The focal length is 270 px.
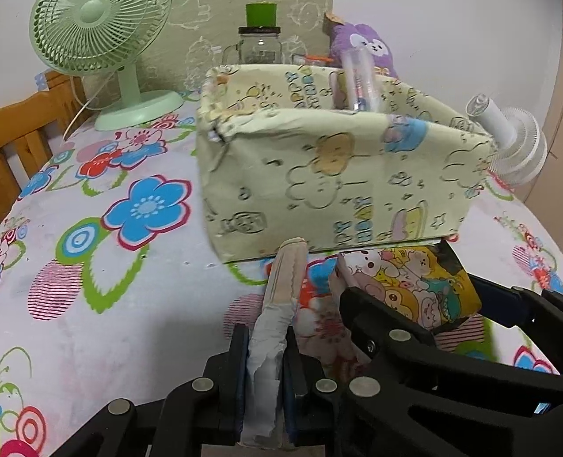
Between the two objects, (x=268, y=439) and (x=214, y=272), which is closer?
(x=268, y=439)

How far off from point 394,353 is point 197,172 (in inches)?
9.44

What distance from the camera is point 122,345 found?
0.13 m

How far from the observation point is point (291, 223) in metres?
0.15

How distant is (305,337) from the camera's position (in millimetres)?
140

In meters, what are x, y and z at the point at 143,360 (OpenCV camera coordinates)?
(-0.075, 0.071, 0.122)

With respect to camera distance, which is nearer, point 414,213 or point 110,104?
point 414,213

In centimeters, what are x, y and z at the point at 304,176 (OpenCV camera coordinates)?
(1.1, -2.5, 13.2)

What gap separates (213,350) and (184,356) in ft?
0.05

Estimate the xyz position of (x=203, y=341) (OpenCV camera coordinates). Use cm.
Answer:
(-4.2, 6.1, 13.4)

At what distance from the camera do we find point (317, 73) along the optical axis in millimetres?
234

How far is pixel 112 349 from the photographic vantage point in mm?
123

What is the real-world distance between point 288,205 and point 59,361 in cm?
16.8

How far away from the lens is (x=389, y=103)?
0.849 ft

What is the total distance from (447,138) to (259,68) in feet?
0.57

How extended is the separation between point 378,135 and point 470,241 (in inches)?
6.45

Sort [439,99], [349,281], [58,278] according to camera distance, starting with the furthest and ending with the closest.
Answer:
[439,99]
[58,278]
[349,281]

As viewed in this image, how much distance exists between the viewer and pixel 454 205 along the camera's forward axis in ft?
0.58

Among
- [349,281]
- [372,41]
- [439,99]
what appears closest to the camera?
[349,281]

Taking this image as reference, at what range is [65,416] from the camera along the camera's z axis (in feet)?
0.28

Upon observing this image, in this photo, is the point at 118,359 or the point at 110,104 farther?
the point at 110,104

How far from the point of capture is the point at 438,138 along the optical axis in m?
0.13

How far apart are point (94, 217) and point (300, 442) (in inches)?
9.45
